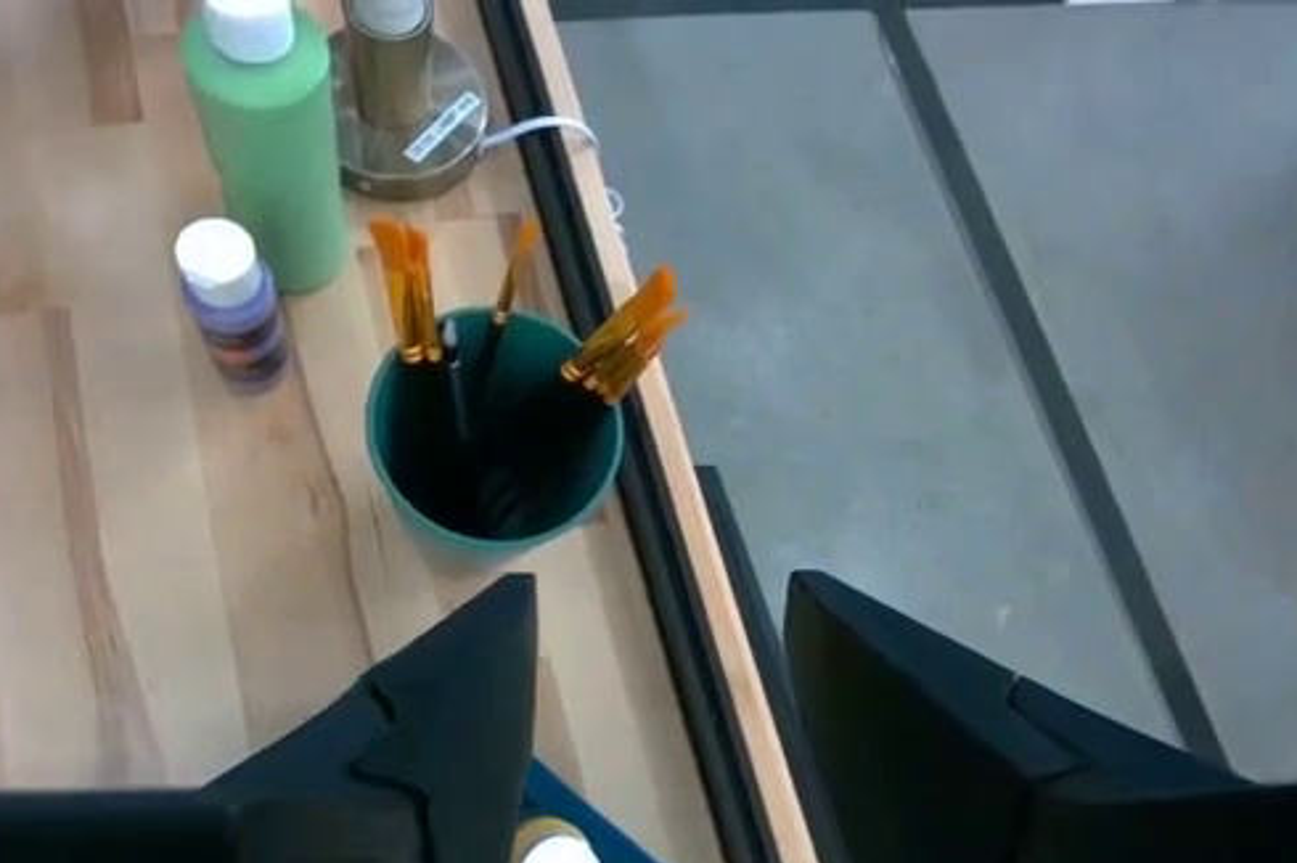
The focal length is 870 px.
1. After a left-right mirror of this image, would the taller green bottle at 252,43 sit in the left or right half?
right
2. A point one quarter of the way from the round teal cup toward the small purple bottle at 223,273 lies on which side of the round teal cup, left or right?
left
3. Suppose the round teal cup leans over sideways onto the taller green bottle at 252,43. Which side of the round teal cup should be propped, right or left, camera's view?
left
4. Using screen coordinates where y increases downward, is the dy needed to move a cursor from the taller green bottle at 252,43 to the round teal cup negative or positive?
positive
